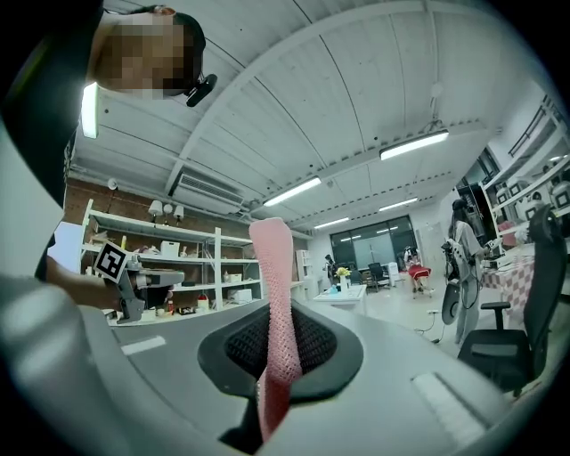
How much farther from the viewer is the spot at (315, 265) than the spot at (311, 297) (m)? Reply in plain English.

By about 1.29 m.

Compute the depth of the spot at (200, 227) in camera coordinates. Give it in m. Reply in plain English.

2.60 m, roughly.

What's the camera depth reading for the spot at (348, 183) (m)? Reply in plain English.

Maybe 2.80 m.

Identify the one closer to the camera: the spot at (244, 272) or the spot at (215, 151). Reply in plain English.

Looks like the spot at (215, 151).

Checking: how far is the spot at (337, 139) from my camera right now (m)? Reply in plain English.

Estimated at 1.69 m.

